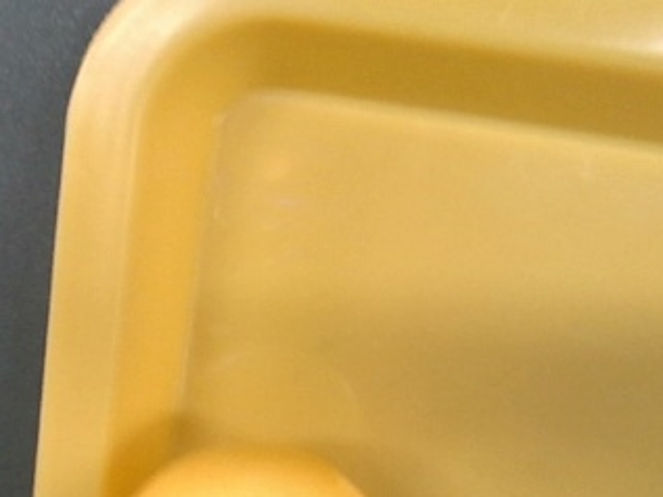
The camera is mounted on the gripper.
(1) Find the depth of the spot at (337, 90). Measure in meters. Return JSON.
Solution: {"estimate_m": 0.172}
(2) How far back from the lens is the spot at (270, 429)? Measure in meters. Return JSON.
Solution: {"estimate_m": 0.178}
(3) I want to know how far the spot at (565, 491) is from the camera. Measure in meters. Return JSON.
Solution: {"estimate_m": 0.183}
(4) What's the z-distance of the spot at (519, 134) from the camera? Measure in meters. Return JSON.
Solution: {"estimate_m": 0.176}
